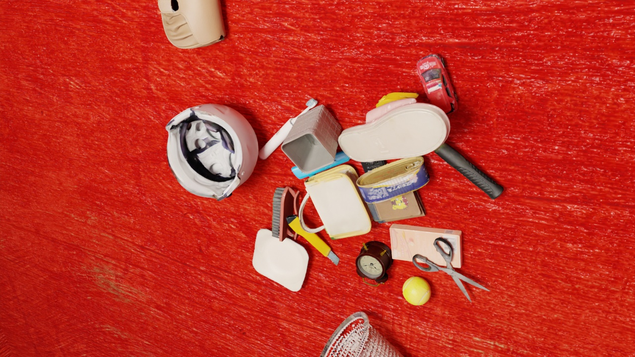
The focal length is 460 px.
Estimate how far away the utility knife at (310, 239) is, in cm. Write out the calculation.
Edges: (288, 216), (338, 263)
Actual size across the view ≈ 17.4 cm
Size in pixels = sqrt((338 - 288)^2 + (263 - 216)^2) = 69 px
Distance = focal length * actual size / size in pixels = 460 * 17.4 / 69 = 116.0 cm
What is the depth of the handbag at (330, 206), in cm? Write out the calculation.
Edges: (337, 166), (337, 239)
Actual size across the view ≈ 17.1 cm
Size in pixels = 239 - 166 = 73 px
Distance = focal length * actual size / size in pixels = 460 * 17.1 / 73 = 107.8 cm
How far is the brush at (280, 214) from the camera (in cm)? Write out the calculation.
Edges: (286, 186), (282, 240)
Actual size across the view ≈ 13.6 cm
Size in pixels = sqrt((286 - 282)^2 + (240 - 186)^2) = 54 px
Distance = focal length * actual size / size in pixels = 460 * 13.6 / 54 = 115.9 cm
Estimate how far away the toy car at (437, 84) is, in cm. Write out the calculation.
Edges: (425, 56), (448, 113)
Actual size across the view ≈ 11.8 cm
Size in pixels = sqrt((448 - 425)^2 + (113 - 56)^2) = 61 px
Distance = focal length * actual size / size in pixels = 460 * 11.8 / 61 = 89.0 cm
